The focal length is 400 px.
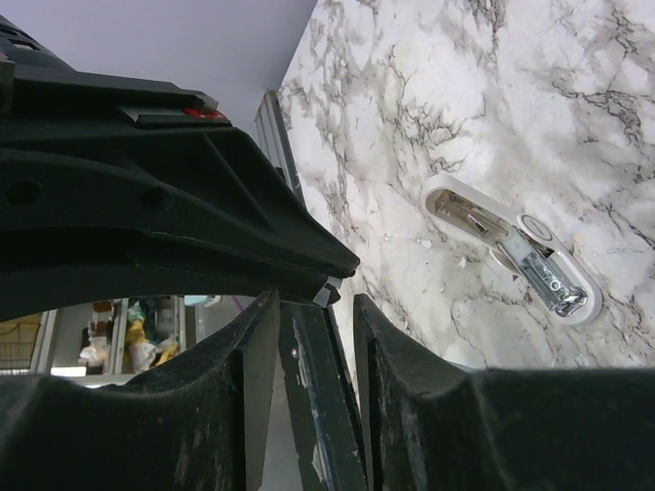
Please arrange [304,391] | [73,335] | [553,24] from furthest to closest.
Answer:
[73,335] > [304,391] > [553,24]

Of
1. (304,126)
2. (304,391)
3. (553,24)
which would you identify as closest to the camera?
(553,24)

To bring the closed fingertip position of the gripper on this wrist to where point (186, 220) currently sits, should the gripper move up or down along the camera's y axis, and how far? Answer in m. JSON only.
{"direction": "up", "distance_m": 0.028}

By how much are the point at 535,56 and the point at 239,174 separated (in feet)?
0.701

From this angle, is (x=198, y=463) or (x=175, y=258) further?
(x=175, y=258)

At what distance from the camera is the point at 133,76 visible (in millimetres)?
660

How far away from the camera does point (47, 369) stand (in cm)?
183.1

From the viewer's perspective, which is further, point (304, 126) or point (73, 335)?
point (73, 335)

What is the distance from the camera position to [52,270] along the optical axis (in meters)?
0.118

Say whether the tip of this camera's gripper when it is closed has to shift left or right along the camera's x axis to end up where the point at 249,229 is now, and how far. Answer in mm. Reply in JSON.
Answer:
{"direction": "left", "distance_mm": 22}

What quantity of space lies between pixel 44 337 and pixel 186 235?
221.5 centimetres

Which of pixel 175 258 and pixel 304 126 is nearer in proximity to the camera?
pixel 175 258

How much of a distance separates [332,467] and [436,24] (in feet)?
1.422

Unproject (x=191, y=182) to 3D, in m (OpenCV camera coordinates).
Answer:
(-0.052, -0.025, 0.150)

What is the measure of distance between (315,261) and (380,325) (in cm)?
5.1

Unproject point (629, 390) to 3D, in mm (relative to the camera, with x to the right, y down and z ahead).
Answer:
(24, 11, 32)

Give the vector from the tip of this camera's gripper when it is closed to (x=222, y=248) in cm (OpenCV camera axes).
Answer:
(-3.1, -2.0, -1.2)

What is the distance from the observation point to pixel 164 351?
2.138 metres

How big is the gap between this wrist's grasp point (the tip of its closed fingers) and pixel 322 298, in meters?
0.014

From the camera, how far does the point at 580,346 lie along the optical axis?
0.701 ft

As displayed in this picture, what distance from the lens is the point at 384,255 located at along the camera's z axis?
1.229ft

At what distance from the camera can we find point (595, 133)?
22.0cm

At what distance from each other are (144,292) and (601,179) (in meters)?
0.230

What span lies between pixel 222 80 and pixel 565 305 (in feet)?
2.175

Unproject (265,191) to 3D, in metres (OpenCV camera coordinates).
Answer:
(-0.027, -0.024, 0.168)

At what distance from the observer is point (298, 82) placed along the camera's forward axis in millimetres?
611

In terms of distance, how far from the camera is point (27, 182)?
0.322 feet
